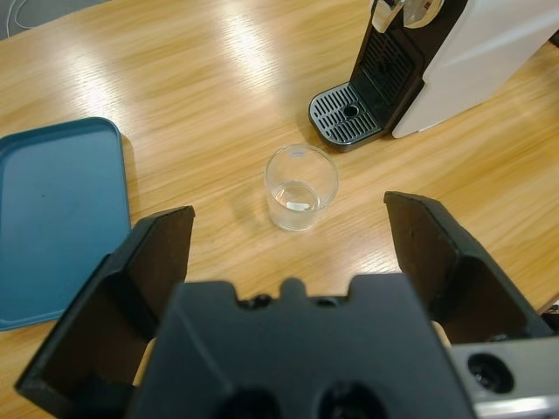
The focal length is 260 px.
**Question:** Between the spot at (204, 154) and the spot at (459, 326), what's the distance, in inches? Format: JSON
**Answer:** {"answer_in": 12.7}

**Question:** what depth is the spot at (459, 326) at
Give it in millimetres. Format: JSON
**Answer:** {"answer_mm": 81}

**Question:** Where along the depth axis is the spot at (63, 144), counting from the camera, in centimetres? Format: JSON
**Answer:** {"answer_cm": 32.4}

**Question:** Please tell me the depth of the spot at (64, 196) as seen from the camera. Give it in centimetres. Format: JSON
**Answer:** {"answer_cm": 30.5}

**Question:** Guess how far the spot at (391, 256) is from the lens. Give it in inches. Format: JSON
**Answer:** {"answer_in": 12.2}

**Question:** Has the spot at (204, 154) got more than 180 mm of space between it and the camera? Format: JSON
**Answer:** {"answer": true}

